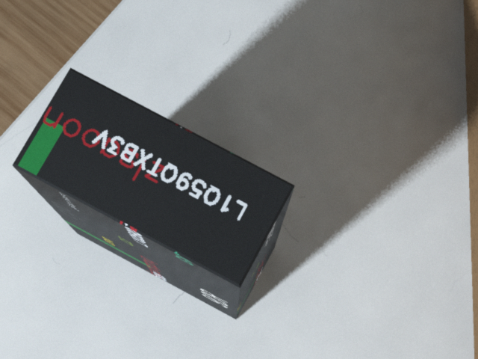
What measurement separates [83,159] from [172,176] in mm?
30

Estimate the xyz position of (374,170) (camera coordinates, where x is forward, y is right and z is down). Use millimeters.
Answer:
(492, 66, -5)

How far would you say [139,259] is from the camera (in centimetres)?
43.8

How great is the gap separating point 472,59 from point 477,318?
123 millimetres

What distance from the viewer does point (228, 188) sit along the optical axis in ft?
1.102

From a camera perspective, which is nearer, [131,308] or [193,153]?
[193,153]

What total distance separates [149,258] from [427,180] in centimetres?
15.7

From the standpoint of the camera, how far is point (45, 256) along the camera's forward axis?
0.482 meters

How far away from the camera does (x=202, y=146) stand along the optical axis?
33.9 cm

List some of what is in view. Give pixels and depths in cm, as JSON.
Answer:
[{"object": "box", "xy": [155, 192], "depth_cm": 33.5}]

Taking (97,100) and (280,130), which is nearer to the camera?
(97,100)

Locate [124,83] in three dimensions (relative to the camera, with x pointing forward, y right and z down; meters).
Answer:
(0.500, -0.056, -0.047)

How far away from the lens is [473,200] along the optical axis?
1.579ft

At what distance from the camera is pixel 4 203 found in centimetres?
48.7

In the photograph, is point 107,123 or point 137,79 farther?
point 137,79

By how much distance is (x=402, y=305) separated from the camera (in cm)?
47.9

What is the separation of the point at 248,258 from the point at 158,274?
138 millimetres

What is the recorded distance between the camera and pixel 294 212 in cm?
48.8
